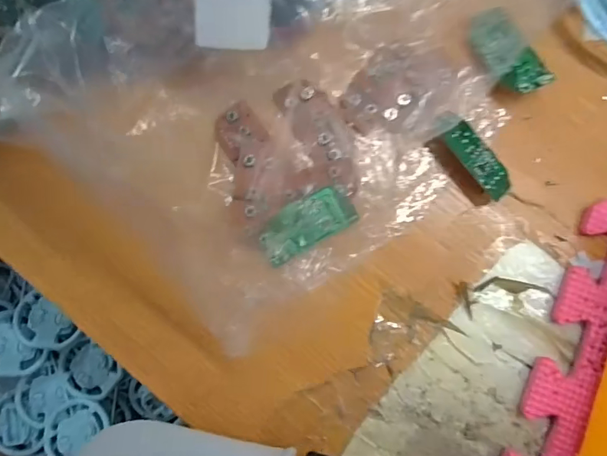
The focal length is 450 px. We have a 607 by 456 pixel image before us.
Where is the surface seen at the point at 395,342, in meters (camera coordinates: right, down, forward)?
(0.055, 0.068, 0.267)

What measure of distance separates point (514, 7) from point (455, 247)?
15.7 centimetres

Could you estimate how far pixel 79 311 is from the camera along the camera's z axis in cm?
26.5

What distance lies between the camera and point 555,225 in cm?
27.5

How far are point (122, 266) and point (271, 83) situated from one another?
146 millimetres

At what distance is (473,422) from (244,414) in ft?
0.438

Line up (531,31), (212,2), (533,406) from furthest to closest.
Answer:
(531,31), (533,406), (212,2)

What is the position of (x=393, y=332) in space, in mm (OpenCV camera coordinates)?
(53, 62, 268)

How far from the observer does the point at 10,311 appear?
0.665 meters

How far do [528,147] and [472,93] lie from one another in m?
0.048

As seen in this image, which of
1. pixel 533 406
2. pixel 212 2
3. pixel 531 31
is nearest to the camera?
pixel 212 2

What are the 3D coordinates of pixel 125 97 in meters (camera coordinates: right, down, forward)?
(-0.100, -0.073, 0.247)

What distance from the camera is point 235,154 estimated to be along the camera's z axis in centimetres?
27.3

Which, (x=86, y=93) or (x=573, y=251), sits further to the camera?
(x=573, y=251)

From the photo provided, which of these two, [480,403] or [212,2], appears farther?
[480,403]

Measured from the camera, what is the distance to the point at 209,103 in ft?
0.894

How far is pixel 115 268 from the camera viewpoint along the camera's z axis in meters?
0.266

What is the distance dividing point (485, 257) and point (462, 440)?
10.7 centimetres

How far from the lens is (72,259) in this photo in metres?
0.266

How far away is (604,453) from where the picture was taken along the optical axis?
226mm

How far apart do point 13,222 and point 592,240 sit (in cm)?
35.7

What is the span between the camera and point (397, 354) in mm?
266
